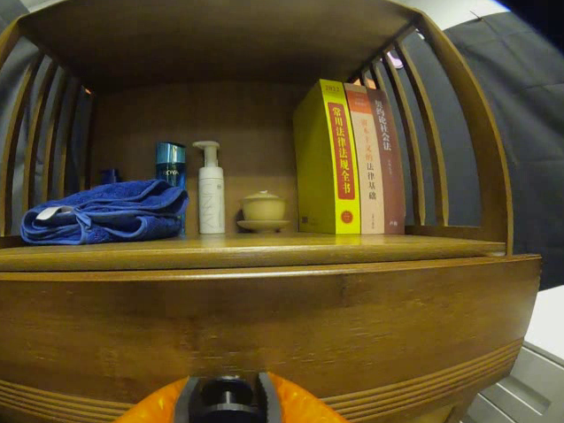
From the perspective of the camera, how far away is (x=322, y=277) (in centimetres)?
15.5

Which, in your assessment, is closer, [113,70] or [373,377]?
[373,377]

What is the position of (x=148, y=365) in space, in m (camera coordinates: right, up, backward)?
(-0.071, -0.094, -0.124)

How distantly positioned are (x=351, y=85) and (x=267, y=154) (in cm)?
21.8

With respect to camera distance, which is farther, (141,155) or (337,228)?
(141,155)

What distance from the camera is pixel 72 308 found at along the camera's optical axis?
0.120m

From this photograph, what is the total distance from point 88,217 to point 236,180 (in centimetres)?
31.1

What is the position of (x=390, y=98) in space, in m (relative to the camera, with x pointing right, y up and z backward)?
(0.187, 0.223, -0.429)

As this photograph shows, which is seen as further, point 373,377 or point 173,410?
point 373,377

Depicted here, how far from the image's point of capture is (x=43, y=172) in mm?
306

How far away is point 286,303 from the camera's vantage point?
148 millimetres

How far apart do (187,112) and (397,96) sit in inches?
14.79

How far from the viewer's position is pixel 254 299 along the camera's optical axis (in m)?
0.144

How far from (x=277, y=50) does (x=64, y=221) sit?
45.4cm

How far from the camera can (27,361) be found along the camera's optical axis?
0.105 meters

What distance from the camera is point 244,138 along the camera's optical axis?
53.3 centimetres

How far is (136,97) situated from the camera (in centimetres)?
49.6
